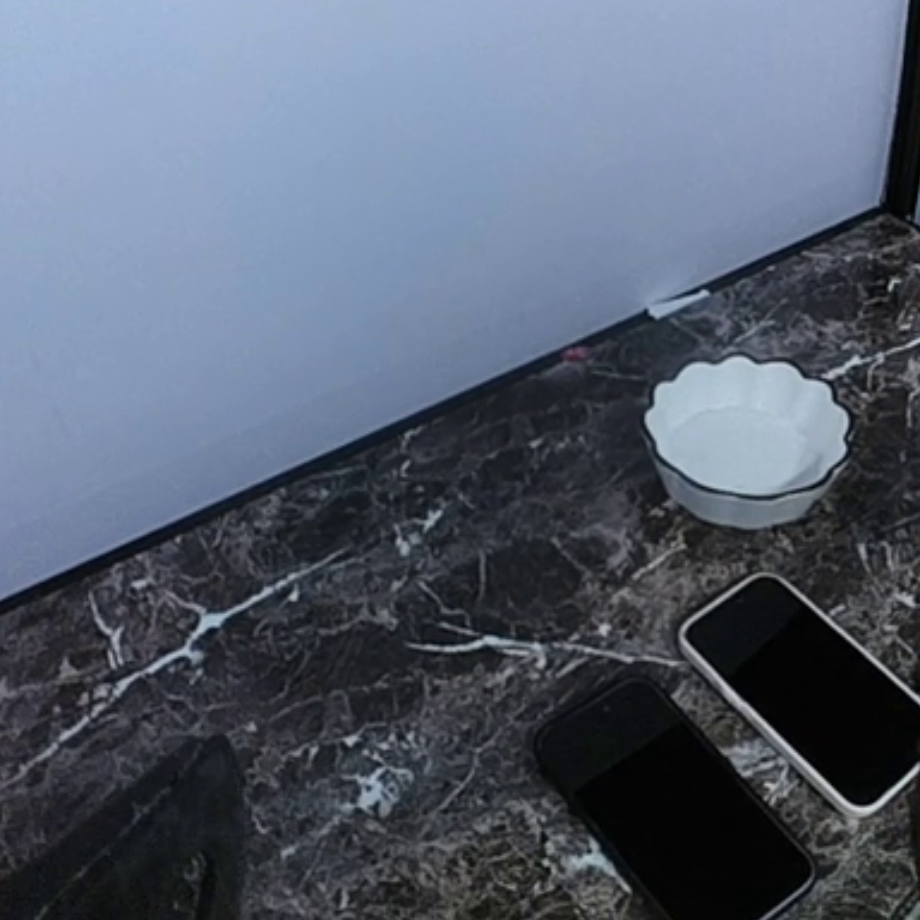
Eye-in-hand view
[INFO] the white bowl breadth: 13.1 cm
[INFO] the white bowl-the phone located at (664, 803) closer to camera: the phone
